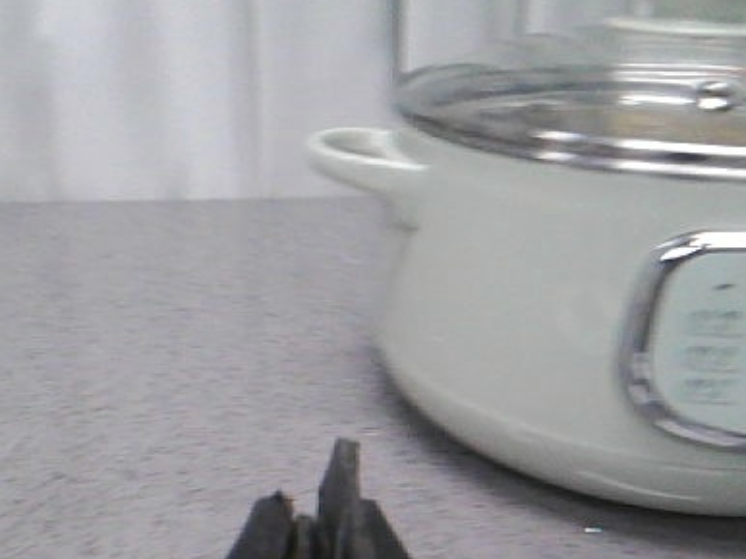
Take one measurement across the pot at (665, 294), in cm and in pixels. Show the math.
Real span ≈ 18.4 cm
Edge pixels: (625, 18), (625, 501)
Span in pixels = 501 - 18 = 483 px
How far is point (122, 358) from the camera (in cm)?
48.4
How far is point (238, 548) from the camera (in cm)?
10.9
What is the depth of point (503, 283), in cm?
33.0
